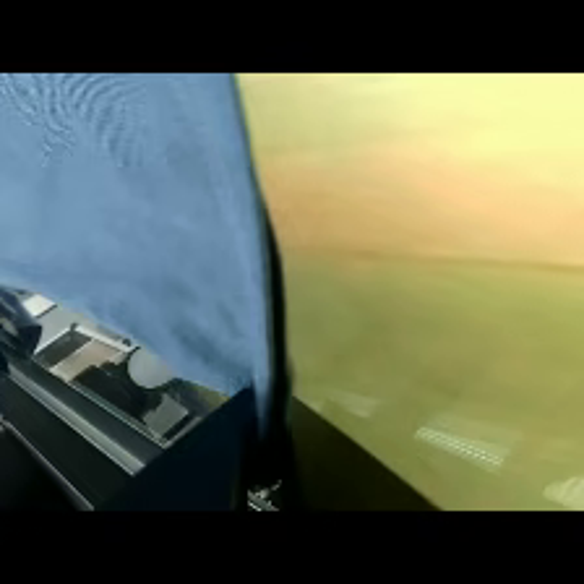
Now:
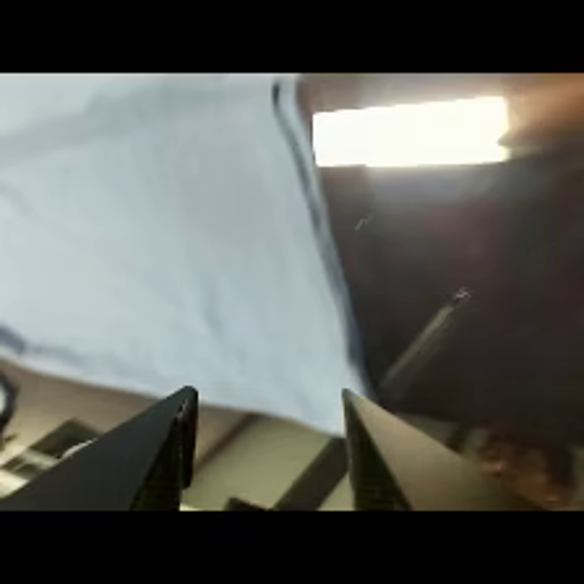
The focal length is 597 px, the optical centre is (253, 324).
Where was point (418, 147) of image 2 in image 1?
out of view
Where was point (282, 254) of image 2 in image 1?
out of view
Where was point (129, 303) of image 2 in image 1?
out of view
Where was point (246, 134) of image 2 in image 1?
out of view
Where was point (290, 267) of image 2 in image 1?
out of view
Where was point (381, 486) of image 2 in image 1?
on the gripper
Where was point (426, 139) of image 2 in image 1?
out of view
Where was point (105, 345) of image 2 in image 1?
out of view
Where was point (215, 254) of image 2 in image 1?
out of view
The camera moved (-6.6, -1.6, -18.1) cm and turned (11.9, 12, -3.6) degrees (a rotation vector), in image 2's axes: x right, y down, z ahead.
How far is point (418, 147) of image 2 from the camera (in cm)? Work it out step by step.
In image 1: out of view, so can't triangulate
Depth ≈ 23.5 cm
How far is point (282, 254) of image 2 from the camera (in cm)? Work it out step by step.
In image 1: out of view, so can't triangulate
Depth ≈ 28.7 cm
